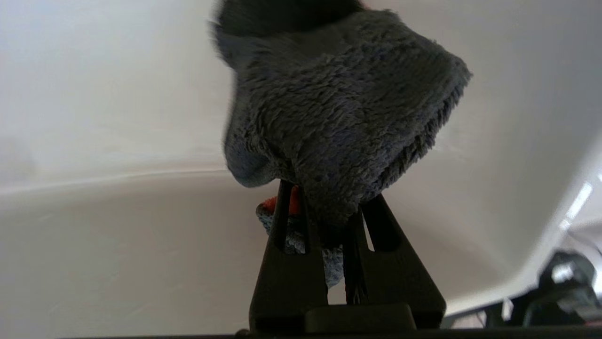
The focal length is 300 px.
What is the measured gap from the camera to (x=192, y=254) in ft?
0.719

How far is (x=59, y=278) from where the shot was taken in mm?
196

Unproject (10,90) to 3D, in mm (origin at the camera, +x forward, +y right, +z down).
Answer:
(170, -165, -46)

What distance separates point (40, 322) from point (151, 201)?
0.308 feet

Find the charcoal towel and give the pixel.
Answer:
(338, 103)

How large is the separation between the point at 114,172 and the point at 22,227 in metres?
0.074

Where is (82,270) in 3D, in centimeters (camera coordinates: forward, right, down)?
(20.0, -14.8, 6.6)

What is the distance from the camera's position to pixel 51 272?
19.7 cm

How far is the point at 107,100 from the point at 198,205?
94mm

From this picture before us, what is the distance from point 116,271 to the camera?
0.664ft

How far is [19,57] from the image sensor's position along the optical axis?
16.2cm

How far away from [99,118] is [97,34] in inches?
1.98

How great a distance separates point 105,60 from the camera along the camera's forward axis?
172 millimetres

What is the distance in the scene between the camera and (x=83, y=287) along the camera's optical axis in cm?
19.5

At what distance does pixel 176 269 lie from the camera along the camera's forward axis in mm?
210

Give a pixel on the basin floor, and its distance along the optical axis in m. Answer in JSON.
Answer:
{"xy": [93, 235], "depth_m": 0.211}
